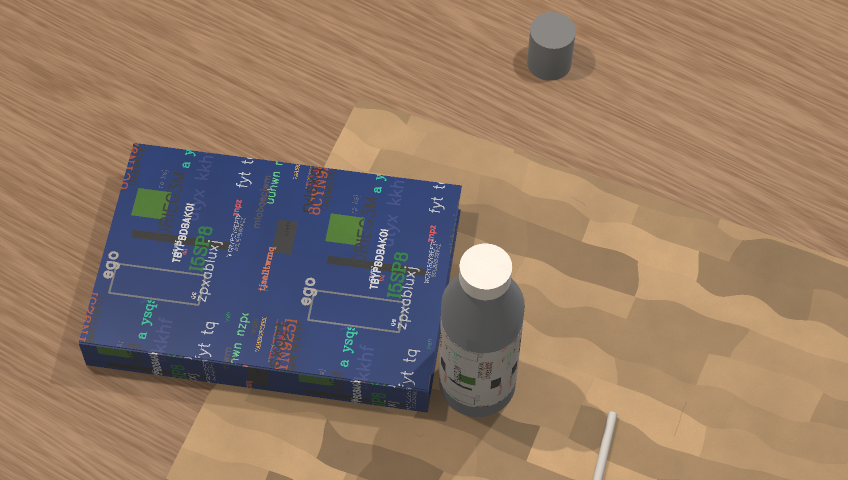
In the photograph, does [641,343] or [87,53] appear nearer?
[641,343]

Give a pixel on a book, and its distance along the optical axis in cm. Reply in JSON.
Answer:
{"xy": [274, 277], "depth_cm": 115.8}

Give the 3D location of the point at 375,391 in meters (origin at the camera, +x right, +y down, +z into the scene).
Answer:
(-0.030, 0.095, 1.130)

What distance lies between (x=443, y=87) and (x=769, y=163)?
23.3cm

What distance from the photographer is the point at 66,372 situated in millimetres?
1160

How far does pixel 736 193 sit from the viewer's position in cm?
123.2

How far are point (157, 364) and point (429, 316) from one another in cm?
17.5

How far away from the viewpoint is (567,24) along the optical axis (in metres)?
1.256

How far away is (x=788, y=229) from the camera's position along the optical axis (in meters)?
1.218

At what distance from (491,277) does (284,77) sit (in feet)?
1.052

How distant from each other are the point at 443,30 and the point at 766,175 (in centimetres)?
25.3

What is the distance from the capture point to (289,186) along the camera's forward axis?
119.3cm

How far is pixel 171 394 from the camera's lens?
115.3 cm

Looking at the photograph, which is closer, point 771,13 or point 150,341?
point 150,341

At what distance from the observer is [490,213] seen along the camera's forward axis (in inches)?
48.05

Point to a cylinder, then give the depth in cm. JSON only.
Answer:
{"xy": [551, 46], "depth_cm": 124.7}

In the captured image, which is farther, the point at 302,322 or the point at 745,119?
the point at 745,119

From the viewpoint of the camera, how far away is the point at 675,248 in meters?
1.208

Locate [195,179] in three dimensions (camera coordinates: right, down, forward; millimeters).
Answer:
(-152, -40, 1195)
